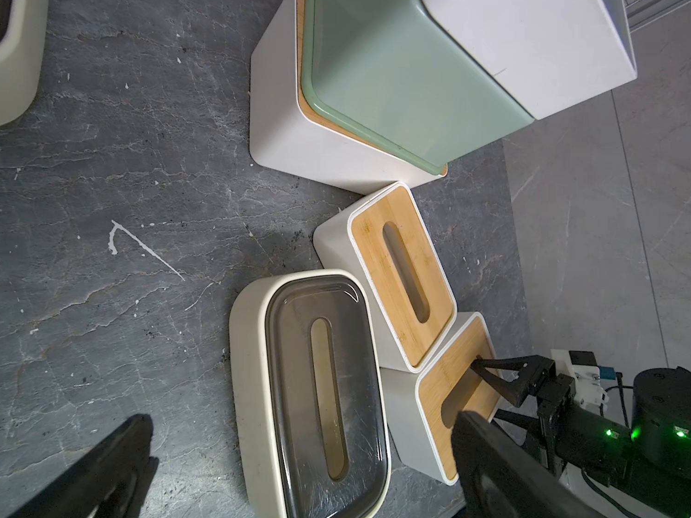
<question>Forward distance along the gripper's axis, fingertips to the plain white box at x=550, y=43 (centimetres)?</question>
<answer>approximately 17.1 cm</answer>
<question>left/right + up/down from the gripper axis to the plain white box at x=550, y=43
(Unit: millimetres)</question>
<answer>right 156 mm; up 114 mm</answer>
